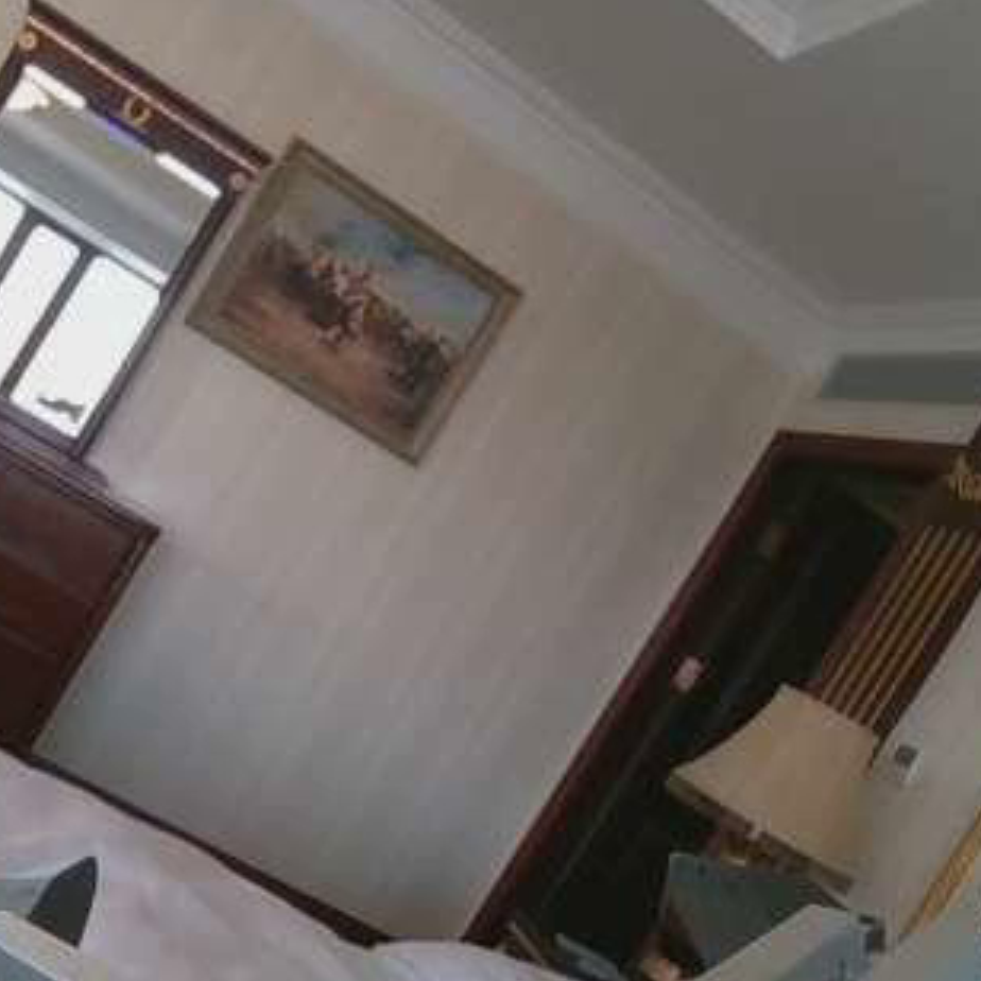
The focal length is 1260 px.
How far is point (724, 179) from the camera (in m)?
3.430
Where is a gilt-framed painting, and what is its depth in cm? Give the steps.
Location: (336, 291)
Opposite edges: (237, 227), (472, 375)
Size in the image = √((472 − 237)² + (375 − 227)²) = 278 px
True size ≈ 79.0 cm
Distance = focal length × true size / size in the image = 1260 × 79.0 / 278 = 358.1 cm
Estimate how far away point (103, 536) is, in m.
3.067
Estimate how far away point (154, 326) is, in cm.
341.3
